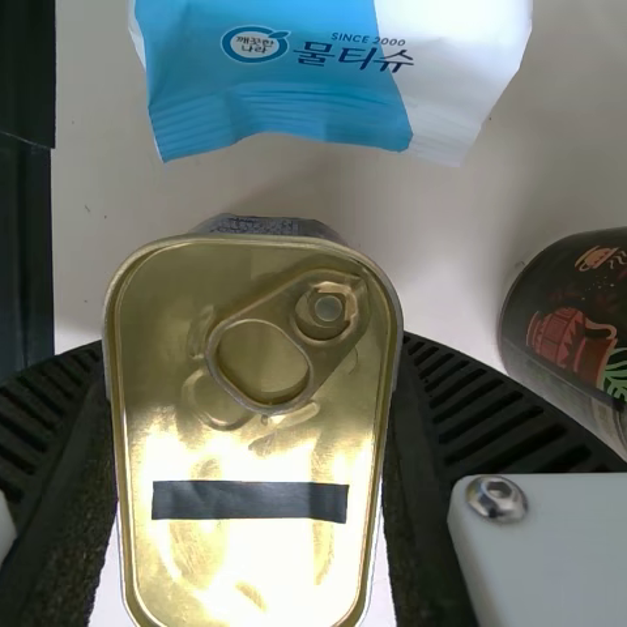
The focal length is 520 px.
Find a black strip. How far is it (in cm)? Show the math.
Pixel: (178, 499)
Edge pixels: (153, 499), (346, 503)
Size in pixels = √((346 - 153)² + (503 - 499)²) = 193 px
Actual size ≈ 3.7 cm
Distance = focal length × actual size / size in pixels = 520 × 3.7 / 193 = 10.0 cm
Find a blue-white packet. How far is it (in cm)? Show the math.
Pixel: (392, 75)
Edge pixels: (148, 82), (508, 82)
Size in pixels = 508 - 148 = 360 px
Actual size ≈ 7.8 cm
Distance = focal length × actual size / size in pixels = 520 × 7.8 / 360 = 11.3 cm
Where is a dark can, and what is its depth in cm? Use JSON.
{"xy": [604, 325], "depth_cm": 12.3}
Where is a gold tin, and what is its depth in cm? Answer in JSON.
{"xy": [250, 345], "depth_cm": 9.4}
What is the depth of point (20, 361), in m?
0.147
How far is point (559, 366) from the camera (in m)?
0.135
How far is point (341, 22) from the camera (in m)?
0.096
